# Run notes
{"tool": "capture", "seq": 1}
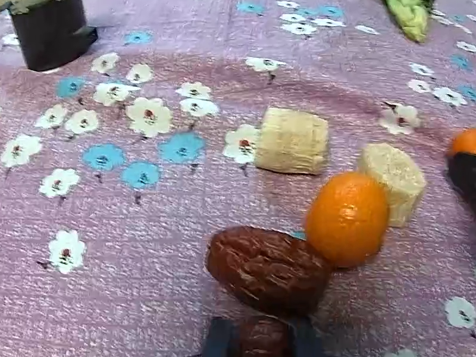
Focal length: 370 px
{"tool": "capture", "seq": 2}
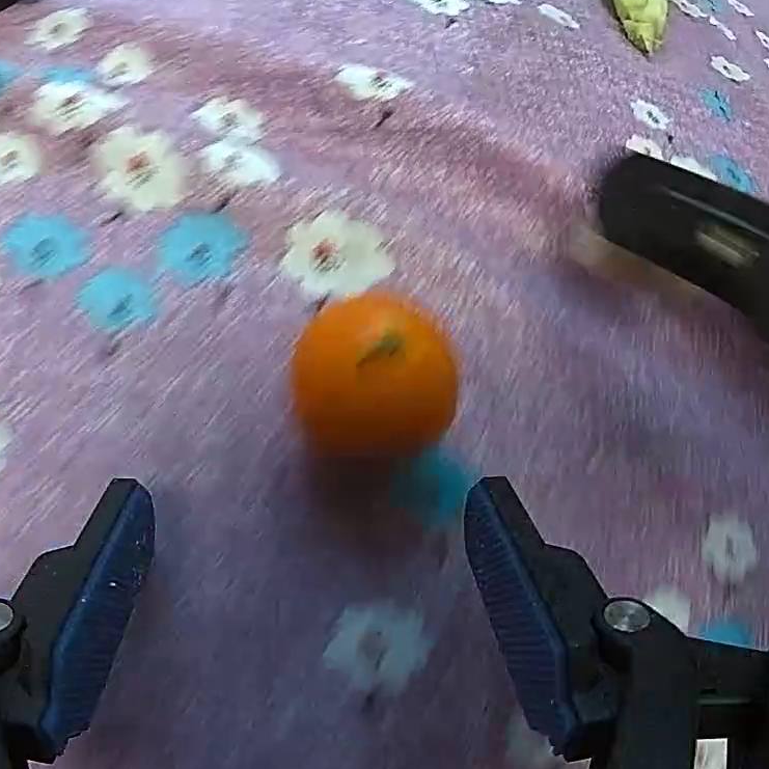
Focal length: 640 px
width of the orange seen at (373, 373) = 3.5 cm
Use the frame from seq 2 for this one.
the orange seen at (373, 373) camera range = 12.3 cm
